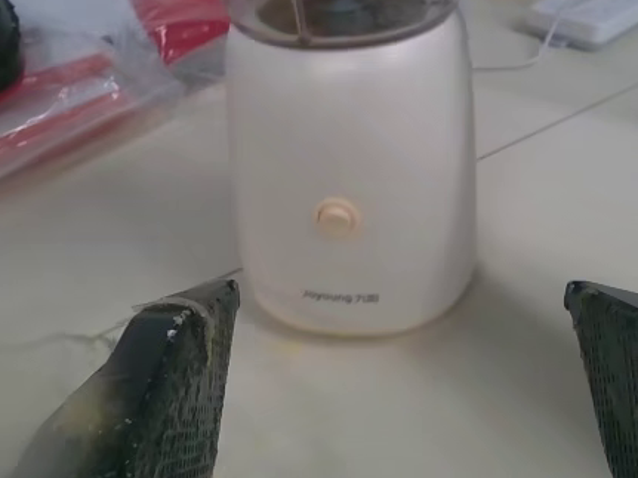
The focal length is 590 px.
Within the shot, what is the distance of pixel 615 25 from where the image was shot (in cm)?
54.0

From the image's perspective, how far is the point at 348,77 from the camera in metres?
0.230

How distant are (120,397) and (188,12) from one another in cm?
51.1

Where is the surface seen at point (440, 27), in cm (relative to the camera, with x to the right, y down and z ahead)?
(5.0, -8.8, 24.1)

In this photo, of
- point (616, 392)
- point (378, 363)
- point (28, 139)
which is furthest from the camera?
point (28, 139)

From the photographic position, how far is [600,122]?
1.465ft

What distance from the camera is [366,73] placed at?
0.230m

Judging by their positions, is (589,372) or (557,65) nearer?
(589,372)

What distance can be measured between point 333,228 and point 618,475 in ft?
0.633

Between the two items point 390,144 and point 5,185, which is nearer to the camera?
point 390,144

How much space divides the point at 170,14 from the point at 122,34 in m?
0.061

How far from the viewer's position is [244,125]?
263 mm

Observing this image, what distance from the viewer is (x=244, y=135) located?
26.6 cm

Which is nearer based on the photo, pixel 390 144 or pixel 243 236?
pixel 390 144

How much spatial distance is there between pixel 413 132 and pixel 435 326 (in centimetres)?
10.9

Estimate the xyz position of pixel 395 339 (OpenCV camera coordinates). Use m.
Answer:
(0.040, 0.052, 0.299)

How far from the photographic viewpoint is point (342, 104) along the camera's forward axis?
0.236 metres

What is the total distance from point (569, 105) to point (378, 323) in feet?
0.944

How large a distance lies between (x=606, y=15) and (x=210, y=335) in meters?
0.591

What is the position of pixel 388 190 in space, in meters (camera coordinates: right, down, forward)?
(0.031, -0.022, 0.258)

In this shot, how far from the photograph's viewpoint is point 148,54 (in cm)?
52.1

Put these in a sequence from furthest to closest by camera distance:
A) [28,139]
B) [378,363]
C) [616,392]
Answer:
[28,139]
[378,363]
[616,392]

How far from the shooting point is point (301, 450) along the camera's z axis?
248 mm
